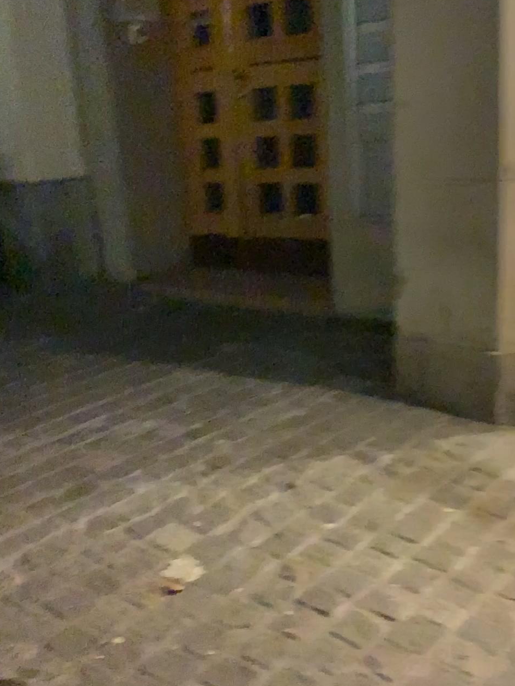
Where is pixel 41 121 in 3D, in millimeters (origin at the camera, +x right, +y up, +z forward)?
(-1083, 1112, 4384)

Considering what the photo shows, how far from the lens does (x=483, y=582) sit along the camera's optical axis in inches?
75.4

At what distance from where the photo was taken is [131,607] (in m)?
1.91

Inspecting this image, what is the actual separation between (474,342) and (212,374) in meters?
1.04

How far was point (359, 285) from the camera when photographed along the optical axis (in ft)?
11.7

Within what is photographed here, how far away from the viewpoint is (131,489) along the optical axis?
2427 mm

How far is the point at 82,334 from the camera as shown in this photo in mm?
3910

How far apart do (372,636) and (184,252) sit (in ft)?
11.0

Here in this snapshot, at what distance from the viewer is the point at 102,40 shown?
14.3 ft

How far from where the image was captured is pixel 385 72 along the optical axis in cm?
316

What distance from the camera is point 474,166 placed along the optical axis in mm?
2555

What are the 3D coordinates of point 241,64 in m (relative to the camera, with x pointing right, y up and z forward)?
(-0.08, 1.38, 4.27)

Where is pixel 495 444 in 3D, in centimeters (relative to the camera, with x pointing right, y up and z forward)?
(72, -31, 257)

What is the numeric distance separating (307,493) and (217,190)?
2.56 metres

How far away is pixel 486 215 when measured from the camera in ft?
8.44

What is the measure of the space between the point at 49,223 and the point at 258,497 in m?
2.63

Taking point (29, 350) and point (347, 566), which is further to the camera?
point (29, 350)

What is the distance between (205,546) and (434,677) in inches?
27.3

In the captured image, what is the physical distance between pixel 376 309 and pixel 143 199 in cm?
170
